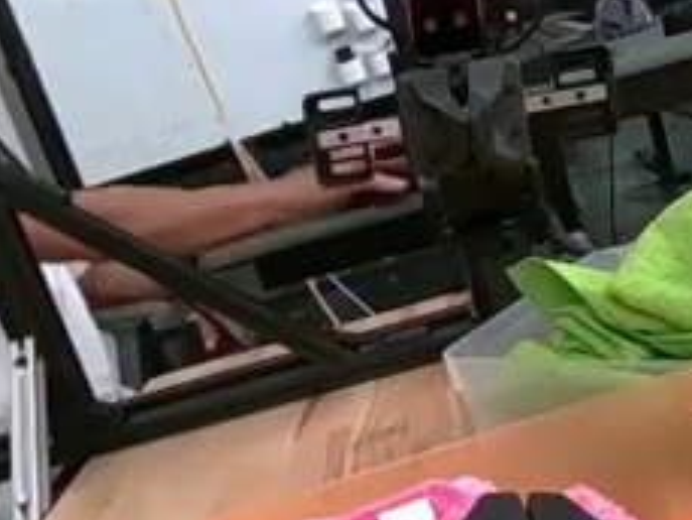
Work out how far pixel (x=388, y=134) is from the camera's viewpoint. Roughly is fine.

0.60 meters from the camera.

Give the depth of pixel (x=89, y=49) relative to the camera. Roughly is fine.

3.66 meters, roughly.

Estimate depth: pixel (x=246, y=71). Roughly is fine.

I'd say 3.64 meters.

